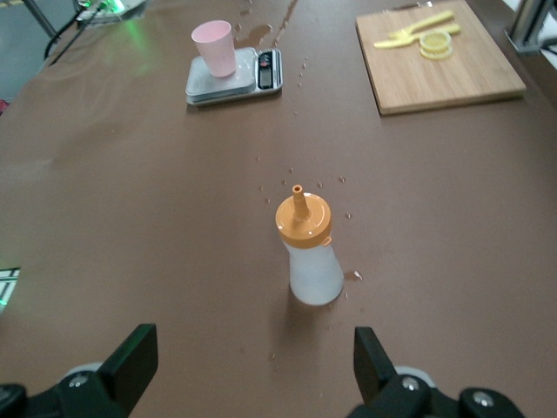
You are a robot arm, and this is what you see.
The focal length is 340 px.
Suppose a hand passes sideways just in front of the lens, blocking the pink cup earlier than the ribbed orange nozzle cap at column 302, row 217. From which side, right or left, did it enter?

left

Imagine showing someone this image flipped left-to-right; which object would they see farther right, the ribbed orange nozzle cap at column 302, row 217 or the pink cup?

the pink cup

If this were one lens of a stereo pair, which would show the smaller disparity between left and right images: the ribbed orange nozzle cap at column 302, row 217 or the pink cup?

the pink cup

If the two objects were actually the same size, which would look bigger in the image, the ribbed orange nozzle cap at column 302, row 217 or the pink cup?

the ribbed orange nozzle cap

